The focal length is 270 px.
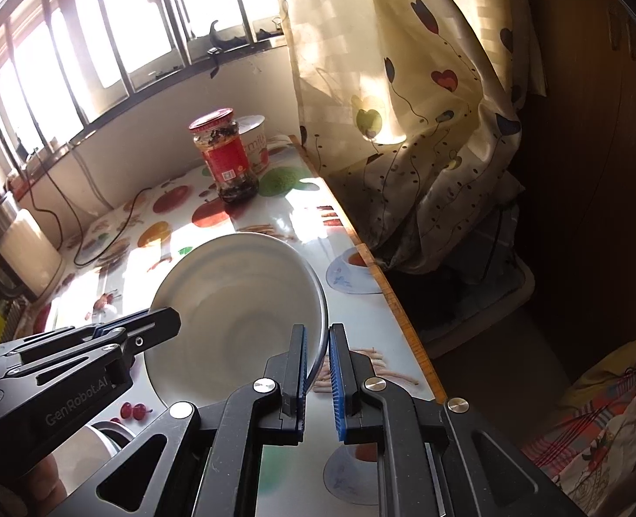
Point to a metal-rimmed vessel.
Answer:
(107, 435)

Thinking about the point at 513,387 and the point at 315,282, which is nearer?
the point at 315,282

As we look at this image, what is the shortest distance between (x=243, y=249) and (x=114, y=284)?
11.98 inches

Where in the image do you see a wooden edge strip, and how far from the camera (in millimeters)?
(395,302), 222 millimeters

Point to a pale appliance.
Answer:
[28,252]

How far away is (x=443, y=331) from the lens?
1.692 feet

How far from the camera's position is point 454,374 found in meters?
0.678

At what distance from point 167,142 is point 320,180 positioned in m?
0.381

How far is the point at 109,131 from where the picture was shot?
41.2 centimetres

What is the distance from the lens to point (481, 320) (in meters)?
0.524

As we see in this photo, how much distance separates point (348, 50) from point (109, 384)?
44.3 centimetres

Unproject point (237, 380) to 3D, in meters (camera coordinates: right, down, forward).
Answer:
(-0.049, 0.074, 0.146)

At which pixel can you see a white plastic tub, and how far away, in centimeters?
(255,143), 39.7 centimeters

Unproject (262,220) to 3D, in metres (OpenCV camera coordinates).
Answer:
(-0.072, -0.048, 0.337)

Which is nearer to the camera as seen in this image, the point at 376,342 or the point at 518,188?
the point at 376,342

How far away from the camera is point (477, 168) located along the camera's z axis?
0.345 m

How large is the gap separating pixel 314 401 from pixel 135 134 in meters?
0.613

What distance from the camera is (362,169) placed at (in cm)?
46.3

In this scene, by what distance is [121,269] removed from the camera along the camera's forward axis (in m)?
0.337

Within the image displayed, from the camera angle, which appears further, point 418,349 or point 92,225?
point 92,225

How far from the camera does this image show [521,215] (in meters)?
0.586
